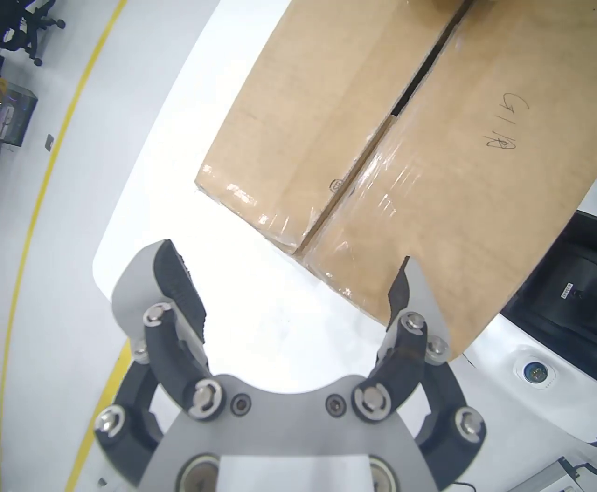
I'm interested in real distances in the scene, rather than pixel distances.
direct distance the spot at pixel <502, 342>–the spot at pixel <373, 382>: 64.1 centimeters
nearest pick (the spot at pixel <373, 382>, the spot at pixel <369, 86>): The spot at pixel <373, 382>
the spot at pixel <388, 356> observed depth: 7.4 centimeters
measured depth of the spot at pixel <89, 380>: 145.5 centimeters
